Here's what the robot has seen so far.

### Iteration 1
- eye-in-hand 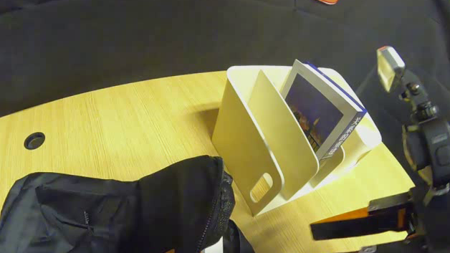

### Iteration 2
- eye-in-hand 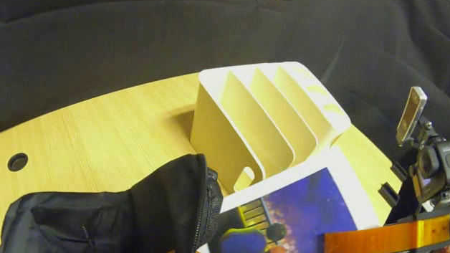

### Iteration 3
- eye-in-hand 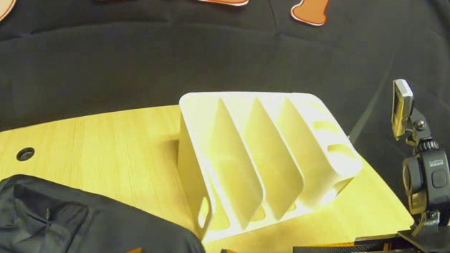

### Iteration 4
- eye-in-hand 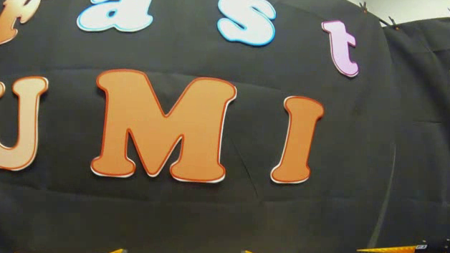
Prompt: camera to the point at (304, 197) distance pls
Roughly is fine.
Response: around 717 mm

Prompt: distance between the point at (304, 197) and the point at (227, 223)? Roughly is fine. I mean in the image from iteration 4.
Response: around 284 mm

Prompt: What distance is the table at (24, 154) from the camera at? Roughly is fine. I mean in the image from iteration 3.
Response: around 425 mm

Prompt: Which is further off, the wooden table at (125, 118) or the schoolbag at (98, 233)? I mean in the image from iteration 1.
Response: the wooden table

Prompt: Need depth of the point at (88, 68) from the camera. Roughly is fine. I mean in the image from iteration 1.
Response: around 467 mm

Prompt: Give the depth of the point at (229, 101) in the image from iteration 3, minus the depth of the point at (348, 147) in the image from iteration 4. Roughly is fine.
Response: -314 mm

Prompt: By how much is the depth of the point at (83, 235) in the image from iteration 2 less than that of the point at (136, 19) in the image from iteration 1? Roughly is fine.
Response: 179 mm

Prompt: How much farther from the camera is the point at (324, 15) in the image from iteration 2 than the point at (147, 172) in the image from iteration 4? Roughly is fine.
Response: 267 mm

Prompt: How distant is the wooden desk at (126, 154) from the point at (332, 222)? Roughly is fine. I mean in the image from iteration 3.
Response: around 524 mm

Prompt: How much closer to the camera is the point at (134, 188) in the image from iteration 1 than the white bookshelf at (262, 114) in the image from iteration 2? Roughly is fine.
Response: 104 mm

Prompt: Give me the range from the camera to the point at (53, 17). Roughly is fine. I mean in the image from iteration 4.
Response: around 456 mm

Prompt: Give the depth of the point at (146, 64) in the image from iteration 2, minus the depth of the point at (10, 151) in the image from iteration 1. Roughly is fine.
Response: 225 mm

